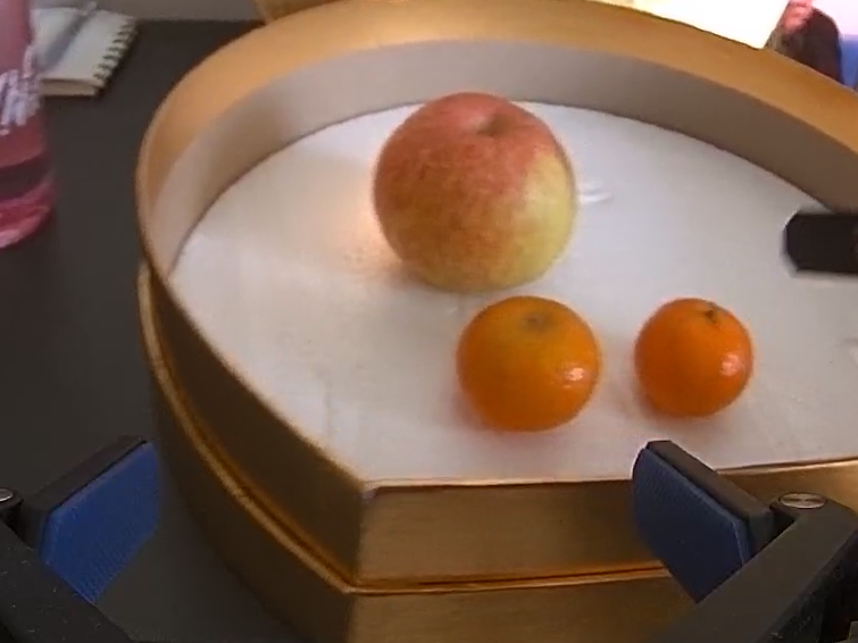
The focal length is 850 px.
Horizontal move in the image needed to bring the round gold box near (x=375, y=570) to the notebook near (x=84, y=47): left.
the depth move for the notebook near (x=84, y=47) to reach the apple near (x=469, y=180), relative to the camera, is closer
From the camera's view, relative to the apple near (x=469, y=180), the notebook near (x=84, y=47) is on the left.
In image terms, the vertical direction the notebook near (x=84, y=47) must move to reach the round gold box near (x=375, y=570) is down.
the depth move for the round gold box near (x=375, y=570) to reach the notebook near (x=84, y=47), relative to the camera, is farther
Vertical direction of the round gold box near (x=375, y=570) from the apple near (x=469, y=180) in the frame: down
